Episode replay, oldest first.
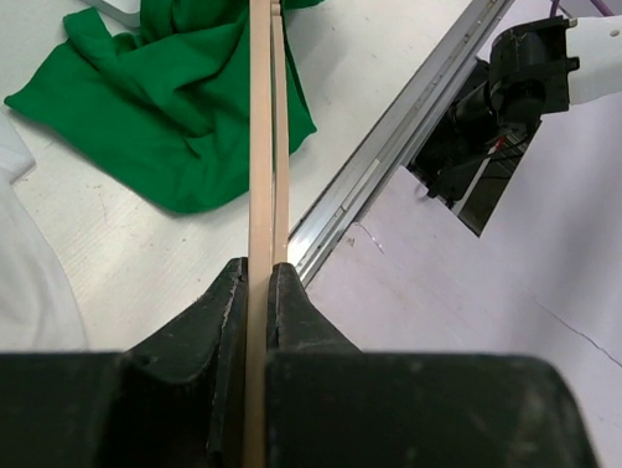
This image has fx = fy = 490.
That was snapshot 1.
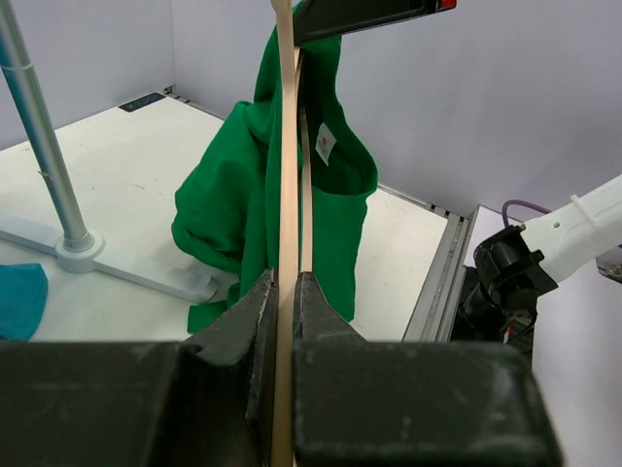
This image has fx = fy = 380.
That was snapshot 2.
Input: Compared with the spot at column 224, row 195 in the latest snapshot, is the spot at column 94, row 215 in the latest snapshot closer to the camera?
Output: No
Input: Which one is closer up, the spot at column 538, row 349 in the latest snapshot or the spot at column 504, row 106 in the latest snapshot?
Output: The spot at column 538, row 349 in the latest snapshot
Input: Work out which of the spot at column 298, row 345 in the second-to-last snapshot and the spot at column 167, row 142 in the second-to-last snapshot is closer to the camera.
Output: The spot at column 298, row 345 in the second-to-last snapshot
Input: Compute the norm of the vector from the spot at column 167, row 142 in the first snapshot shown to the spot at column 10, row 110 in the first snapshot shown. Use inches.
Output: 5.3 in
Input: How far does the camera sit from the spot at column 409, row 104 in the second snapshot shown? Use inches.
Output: 27.6 in
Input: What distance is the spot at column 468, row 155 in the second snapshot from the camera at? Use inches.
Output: 27.7 in
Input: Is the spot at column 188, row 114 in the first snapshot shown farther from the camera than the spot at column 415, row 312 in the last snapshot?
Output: No
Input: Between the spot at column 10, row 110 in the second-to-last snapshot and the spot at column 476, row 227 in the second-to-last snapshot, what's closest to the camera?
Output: The spot at column 10, row 110 in the second-to-last snapshot
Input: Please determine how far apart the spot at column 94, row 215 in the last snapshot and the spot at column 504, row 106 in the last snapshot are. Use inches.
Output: 26.6 in
